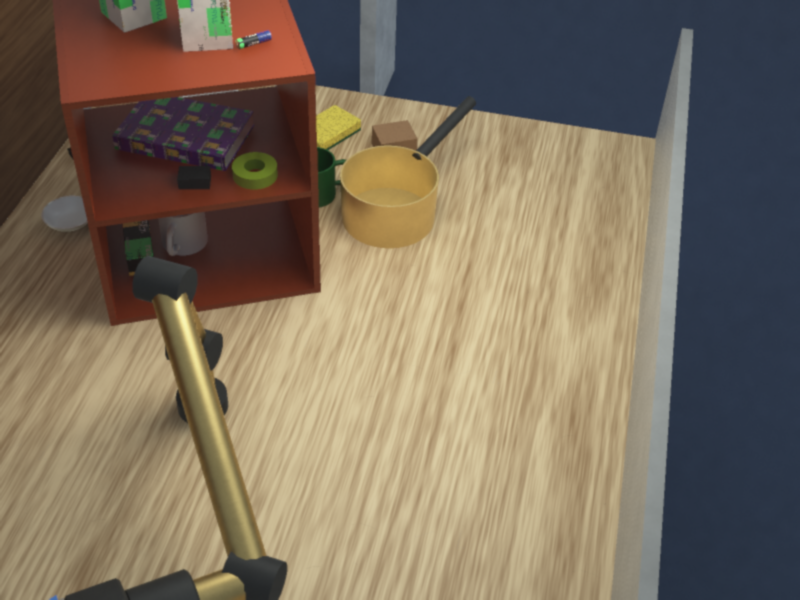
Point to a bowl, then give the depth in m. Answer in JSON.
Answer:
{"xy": [65, 214], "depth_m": 1.894}

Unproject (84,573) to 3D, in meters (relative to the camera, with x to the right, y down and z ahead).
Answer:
(-0.408, 0.354, 1.397)

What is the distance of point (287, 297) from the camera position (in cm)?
177.0

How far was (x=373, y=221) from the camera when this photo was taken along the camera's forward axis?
1.824m

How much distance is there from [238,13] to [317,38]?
2.245 meters

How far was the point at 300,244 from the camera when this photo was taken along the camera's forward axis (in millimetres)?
1848

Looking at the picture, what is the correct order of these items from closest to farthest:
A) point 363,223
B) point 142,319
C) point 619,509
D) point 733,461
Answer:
point 619,509 → point 142,319 → point 363,223 → point 733,461

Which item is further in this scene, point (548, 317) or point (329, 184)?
point (329, 184)

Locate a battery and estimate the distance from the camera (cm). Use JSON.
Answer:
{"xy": [253, 39], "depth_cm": 152.3}

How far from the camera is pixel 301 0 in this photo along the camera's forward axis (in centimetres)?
396.7

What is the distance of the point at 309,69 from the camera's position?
1.493 m

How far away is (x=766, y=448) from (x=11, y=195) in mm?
1785

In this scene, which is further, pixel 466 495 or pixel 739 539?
pixel 739 539

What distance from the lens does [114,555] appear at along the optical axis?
4.651ft

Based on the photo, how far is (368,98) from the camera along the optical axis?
2.185 meters

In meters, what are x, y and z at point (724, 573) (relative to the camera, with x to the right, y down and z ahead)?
(0.694, 0.585, 2.308)

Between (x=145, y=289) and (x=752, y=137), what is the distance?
2.602m

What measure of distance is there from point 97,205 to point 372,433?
525mm

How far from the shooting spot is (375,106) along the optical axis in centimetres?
216.6
